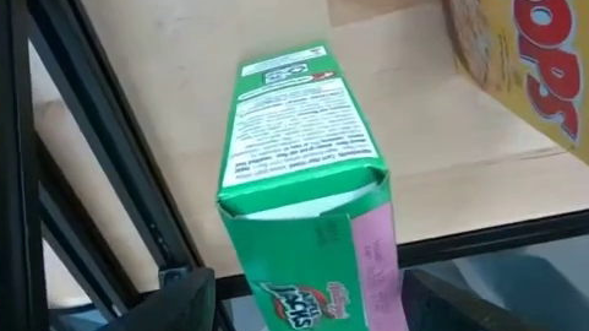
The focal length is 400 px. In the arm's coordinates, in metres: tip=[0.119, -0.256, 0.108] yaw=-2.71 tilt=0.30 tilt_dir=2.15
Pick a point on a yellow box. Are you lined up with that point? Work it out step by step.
Yellow box: at (545, 69)
Where the gripper would land: (314, 288)
Offset right in the image ≈ 0.076 m
Offset up in the image ≈ 0.044 m
Image right, in the arm's axes = (cos(yaw), sin(yaw)) = (cos(-2.71), sin(-2.71)) = (-0.908, -0.418)
Image up, in the arm's axes = (-sin(yaw), cos(yaw)) = (0.418, -0.908)
Move = offset right × image right + offset up × image up = 0.076 × (-0.908, -0.418) + 0.044 × (0.418, -0.908) = (-0.051, -0.072) m
Goal = tip + move = (0.119, -0.256) + (-0.051, -0.072) = (0.068, -0.328) m
Length of the move = √((-0.051)² + (-0.072)²) = 0.088 m
Lined up (within 0.02 m)? 0.088 ≥ 0.02, so no
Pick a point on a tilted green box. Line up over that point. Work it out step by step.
Tilted green box: at (306, 216)
Where the gripper would land: (314, 288)
Offset right in the image ≈ -0.003 m
Offset up in the image ≈ 0.025 m
Image right, in the arm's axes = (cos(yaw), sin(yaw)) = (cos(-2.71), sin(-2.71)) = (-0.908, -0.418)
Image up, in the arm's axes = (-sin(yaw), cos(yaw)) = (0.418, -0.908)
Move = offset right × image right + offset up × image up = -0.003 × (-0.908, -0.418) + 0.025 × (0.418, -0.908) = (0.013, -0.021) m
Goal = tip + move = (0.119, -0.256) + (0.013, -0.021) = (0.132, -0.277) m
Length of the move = √(0.013² + (-0.021)²) = 0.025 m
Already lined up (within 0.02 m)? 0.025 ≥ 0.02, so no
